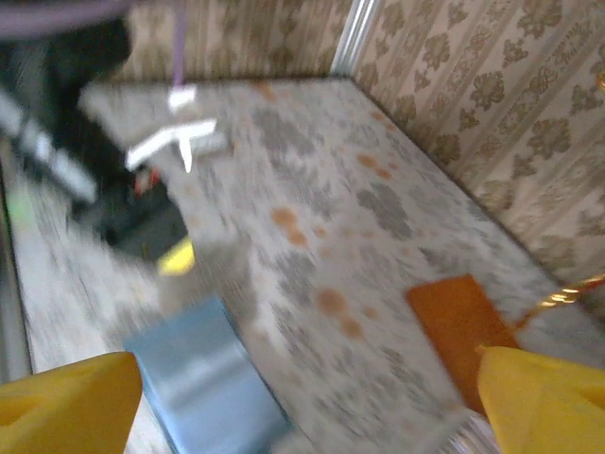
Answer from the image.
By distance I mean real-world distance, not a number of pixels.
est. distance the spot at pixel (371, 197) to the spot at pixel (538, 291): 12 inches
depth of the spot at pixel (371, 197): 25 inches
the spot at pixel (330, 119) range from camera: 30 inches
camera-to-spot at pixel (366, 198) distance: 25 inches
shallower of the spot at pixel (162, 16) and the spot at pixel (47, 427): the spot at pixel (47, 427)
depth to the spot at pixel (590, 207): 23 inches
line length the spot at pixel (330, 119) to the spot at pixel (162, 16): 14 inches
